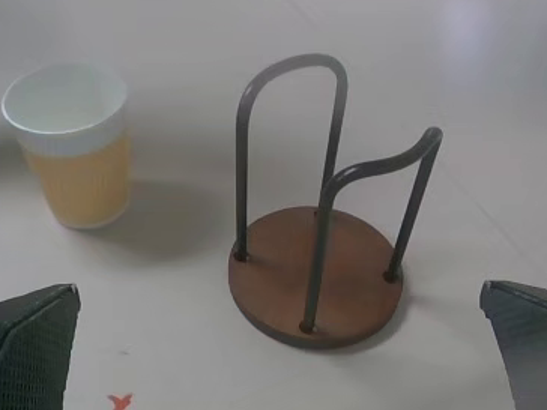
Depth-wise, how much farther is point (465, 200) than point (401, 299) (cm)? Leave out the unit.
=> 6.3
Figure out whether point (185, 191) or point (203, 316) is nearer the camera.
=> point (203, 316)
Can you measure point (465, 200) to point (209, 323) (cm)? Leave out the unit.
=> 19.8
